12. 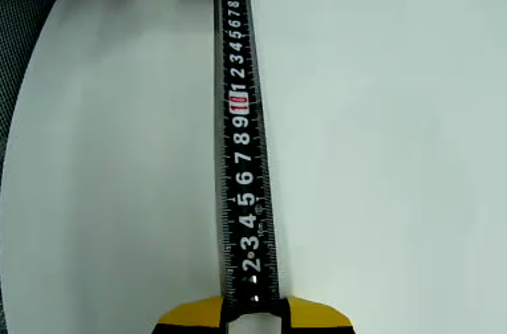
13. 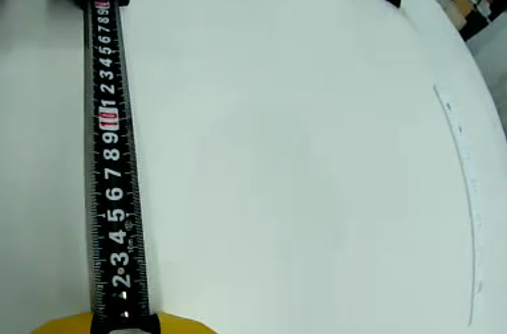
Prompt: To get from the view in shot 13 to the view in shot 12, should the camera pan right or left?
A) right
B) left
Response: B

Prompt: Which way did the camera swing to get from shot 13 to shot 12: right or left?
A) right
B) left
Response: B

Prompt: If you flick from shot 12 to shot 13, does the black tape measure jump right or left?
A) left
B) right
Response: A

